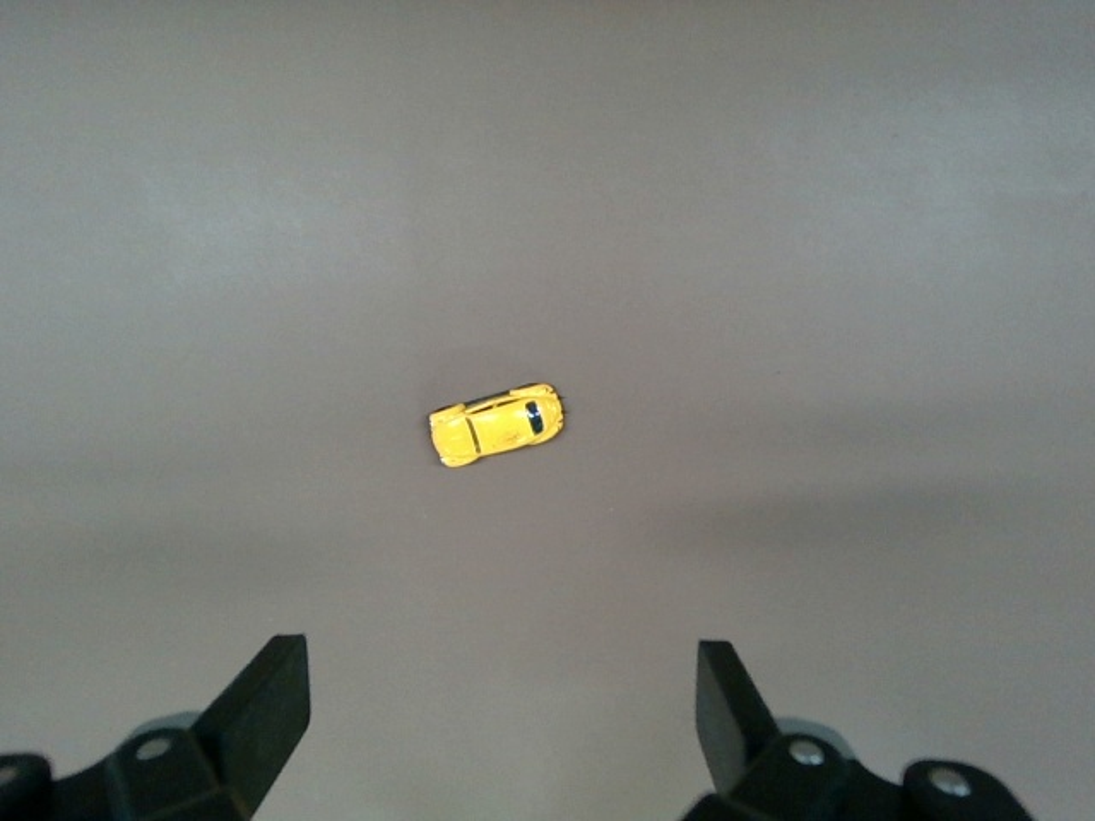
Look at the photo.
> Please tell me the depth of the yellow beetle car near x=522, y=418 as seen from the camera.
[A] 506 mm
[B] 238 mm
A
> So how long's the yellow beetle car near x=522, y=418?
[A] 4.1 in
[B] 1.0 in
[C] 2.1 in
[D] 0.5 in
A
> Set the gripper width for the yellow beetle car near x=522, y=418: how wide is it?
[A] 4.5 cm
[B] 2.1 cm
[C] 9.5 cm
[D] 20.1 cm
A
